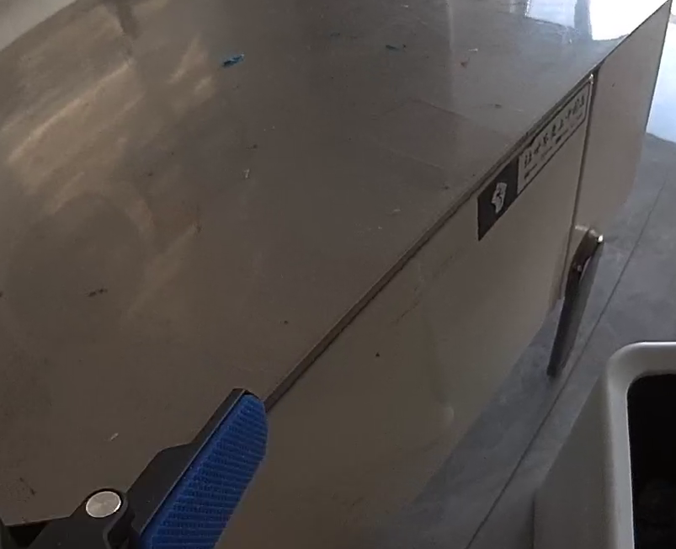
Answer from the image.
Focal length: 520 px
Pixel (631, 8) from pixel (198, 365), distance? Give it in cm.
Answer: Close to 32.6 cm.
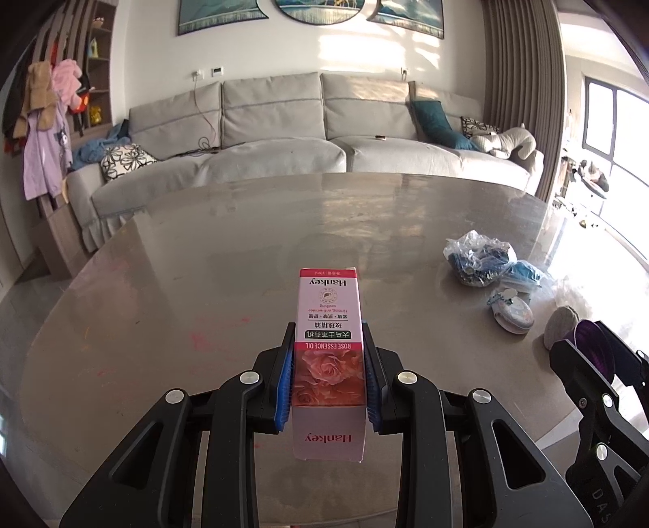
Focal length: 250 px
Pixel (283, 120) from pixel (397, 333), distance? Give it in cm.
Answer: Close to 168.1 cm.
